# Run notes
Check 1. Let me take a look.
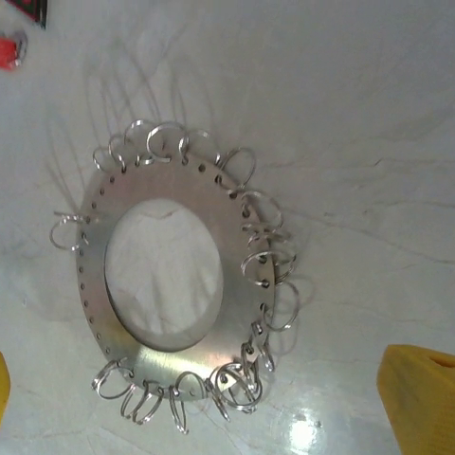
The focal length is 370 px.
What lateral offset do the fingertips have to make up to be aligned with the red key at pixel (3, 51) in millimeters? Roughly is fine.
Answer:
Left by 146 millimeters
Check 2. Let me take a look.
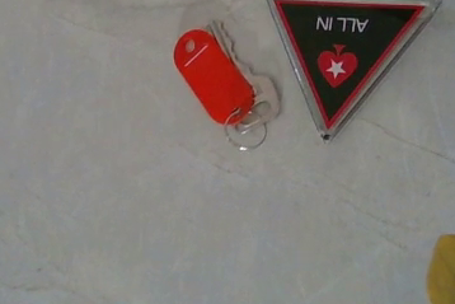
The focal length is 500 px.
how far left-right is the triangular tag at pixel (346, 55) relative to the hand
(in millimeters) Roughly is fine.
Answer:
Right by 60 millimeters
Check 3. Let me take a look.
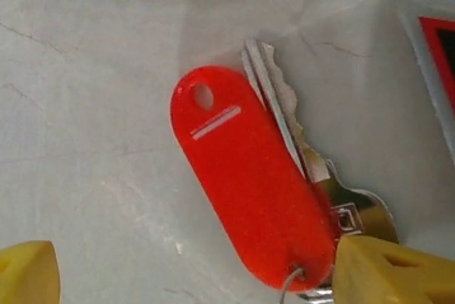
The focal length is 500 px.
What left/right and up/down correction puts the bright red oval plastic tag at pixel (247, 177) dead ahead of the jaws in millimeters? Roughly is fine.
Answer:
Right by 10 millimeters, up by 11 millimeters
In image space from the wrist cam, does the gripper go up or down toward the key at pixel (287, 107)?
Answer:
Up
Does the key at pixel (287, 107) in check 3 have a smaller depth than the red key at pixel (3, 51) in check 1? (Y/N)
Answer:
Y
